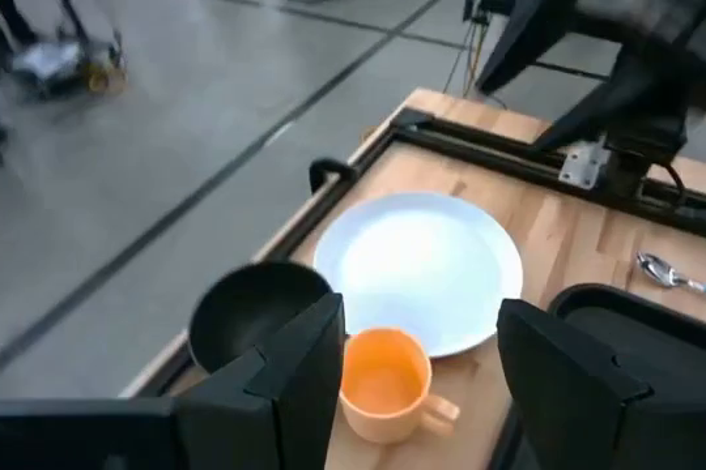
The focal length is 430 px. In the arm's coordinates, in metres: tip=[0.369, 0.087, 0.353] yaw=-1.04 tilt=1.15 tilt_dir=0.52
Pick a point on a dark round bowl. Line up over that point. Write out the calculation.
Dark round bowl: at (258, 298)
Where the gripper would land: below the image
Gap right in the image ~ -0.148 m
Gap up in the image ~ 0.233 m
Image right, in the arm's axes = (cos(yaw), sin(yaw)) = (cos(-1.04), sin(-1.04)) = (0.506, -0.862)
Image up, in the arm's axes = (-sin(yaw), cos(yaw)) = (0.862, 0.506)
Move = gap right * image right + gap up * image up = -0.148 * (0.506, -0.862) + 0.233 * (0.862, 0.506) = (0.126, 0.245) m
New position = tip + move = (0.369, 0.087) + (0.126, 0.245) = (0.495, 0.332) m
Length of the move = sqrt(0.126**2 + 0.245**2) = 0.276 m
Lined up before moving (within 0.02 m)? 0.276 >= 0.02, so no
